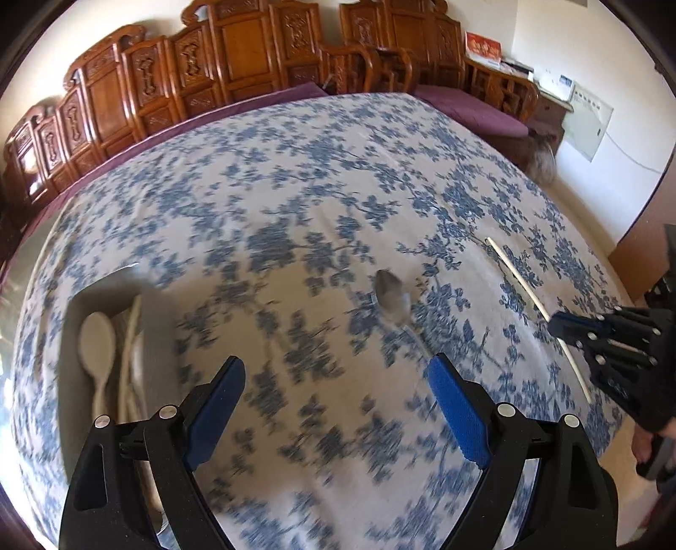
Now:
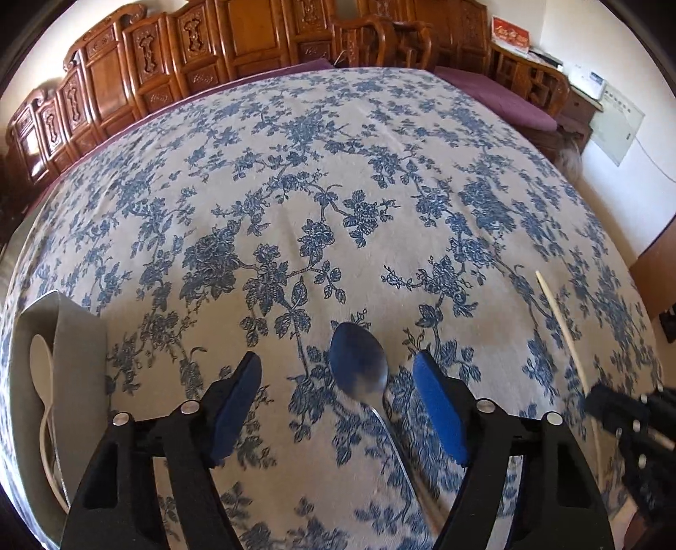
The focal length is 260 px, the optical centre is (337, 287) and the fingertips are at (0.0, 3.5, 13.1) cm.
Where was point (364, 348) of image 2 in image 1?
[393, 287]
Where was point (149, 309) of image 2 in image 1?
[219, 281]
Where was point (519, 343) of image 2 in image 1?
[494, 285]
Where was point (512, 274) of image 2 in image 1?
[483, 244]
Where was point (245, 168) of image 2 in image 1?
[281, 180]
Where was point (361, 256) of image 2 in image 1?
[381, 237]
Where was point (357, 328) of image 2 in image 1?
[387, 273]
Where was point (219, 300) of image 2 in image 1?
[284, 268]
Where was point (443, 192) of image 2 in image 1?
[430, 194]
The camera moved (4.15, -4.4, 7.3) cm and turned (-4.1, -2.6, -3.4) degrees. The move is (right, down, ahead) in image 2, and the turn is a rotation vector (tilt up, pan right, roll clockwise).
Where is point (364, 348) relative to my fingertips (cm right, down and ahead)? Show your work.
Match in image 1: (393, 287)
Lens distortion: small
Without the rotation = (393, 287) rotated by (4.1, 2.6, 3.4) degrees = (406, 272)
Shift in y = 272 - 348 = -76 px
Pixels from centre = 272 - 287 = -15 px
Depth = (focal length * move down - pixels from centre * move ahead) / shift = (260 * (-4.4) - (-15) * 7.3) / (-76) = (-1144 - (-109.5)) / (-76) = -1034.5 / (-76) = 13.6 cm
Right of the camera = (x - centre x) * depth / focal length = (364 - 337) * 13.6 / 260 = 1.4 cm
Down from the camera = (y - centre y) * depth / focal length = (348 - 287) * 13.6 / 260 = 3.2 cm
Offset = (right, down, depth) - fingertips = (1.4, 3.2, 13.6) - (0.0, 3.5, 13.1) = (1.4, -0.3, 0.5) cm
Between the fingers? maybe
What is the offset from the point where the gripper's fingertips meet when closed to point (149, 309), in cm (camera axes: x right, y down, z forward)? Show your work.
Match in image 1: (219, 281)
Lens distortion: too large to triangulate
Depth ≈ 15.6 cm
Right of the camera ≈ -14.0 cm
Down from the camera ≈ 1.6 cm
Offset = (right, down, depth) - fingertips = (-14.0, 1.6, 15.6) - (0.0, 3.5, 13.1) = (-14.0, -1.9, 2.5) cm
Between the fingers? no
